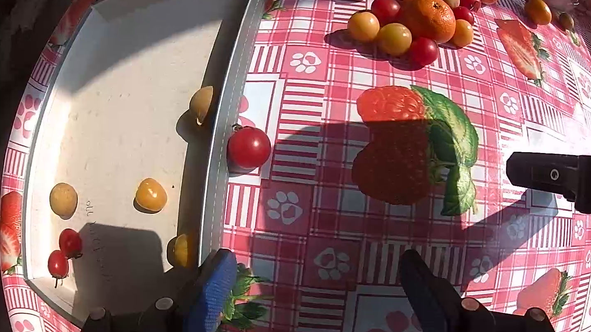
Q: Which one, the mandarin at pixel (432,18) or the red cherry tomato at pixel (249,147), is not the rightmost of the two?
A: the red cherry tomato
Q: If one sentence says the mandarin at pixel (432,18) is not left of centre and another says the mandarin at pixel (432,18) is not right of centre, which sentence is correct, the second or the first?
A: the first
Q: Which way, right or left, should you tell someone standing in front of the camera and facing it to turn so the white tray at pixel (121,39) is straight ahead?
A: right
